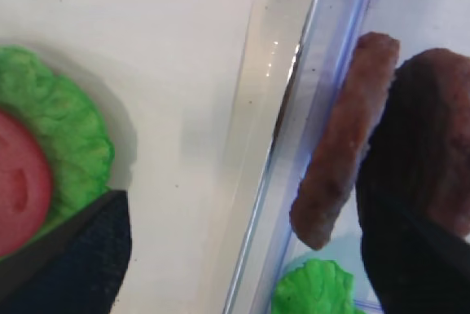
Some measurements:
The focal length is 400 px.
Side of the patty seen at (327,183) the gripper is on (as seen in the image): left
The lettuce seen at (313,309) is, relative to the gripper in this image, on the right.
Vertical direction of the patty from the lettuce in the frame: up
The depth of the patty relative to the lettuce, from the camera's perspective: closer.
